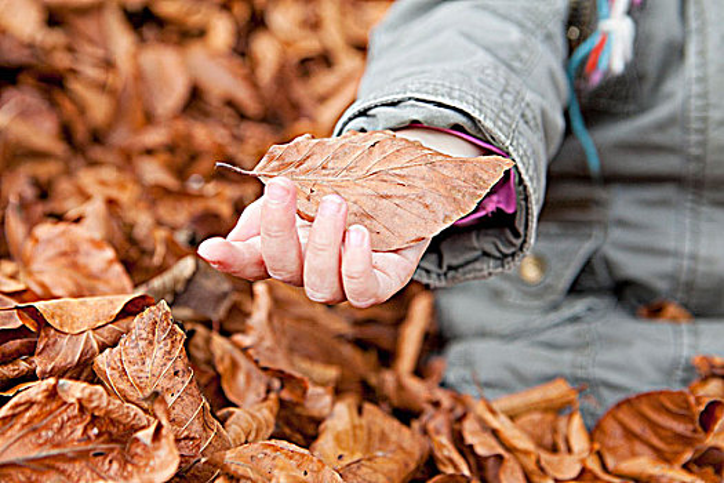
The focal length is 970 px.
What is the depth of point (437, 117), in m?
0.408
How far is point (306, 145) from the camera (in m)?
0.367
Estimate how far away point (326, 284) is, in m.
0.348
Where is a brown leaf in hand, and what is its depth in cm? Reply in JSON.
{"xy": [385, 184], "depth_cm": 35.9}
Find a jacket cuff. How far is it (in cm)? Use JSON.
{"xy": [487, 126], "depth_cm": 41.0}
